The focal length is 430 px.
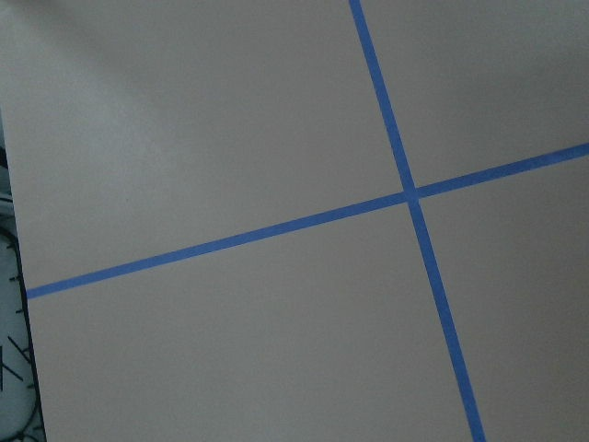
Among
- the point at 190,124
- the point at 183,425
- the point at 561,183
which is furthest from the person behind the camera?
the point at 190,124

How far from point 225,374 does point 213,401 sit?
0.087 feet

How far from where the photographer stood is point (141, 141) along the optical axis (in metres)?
0.435

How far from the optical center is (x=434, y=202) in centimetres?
37.3

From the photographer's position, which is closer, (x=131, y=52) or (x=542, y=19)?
(x=542, y=19)

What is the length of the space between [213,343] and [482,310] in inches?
9.40

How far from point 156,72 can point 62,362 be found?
30.8cm

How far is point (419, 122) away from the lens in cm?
38.3

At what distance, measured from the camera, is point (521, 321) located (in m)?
0.349

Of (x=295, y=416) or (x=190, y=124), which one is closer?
(x=295, y=416)

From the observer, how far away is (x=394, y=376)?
0.364 meters

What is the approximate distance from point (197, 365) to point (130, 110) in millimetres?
264

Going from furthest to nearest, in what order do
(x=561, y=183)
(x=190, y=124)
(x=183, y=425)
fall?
(x=190, y=124) > (x=183, y=425) > (x=561, y=183)

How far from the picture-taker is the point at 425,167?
378mm

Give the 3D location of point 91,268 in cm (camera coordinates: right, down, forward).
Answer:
(-20.5, 4.5, 43.1)

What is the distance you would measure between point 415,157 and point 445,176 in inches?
1.21

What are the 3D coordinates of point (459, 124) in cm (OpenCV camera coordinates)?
(14.5, -8.7, 37.6)

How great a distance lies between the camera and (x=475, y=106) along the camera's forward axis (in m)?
0.375

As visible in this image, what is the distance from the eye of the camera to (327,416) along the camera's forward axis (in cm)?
37.1

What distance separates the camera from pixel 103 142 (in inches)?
17.47

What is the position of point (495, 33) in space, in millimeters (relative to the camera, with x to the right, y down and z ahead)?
(178, -169, 379)

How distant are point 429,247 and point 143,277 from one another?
0.271 metres
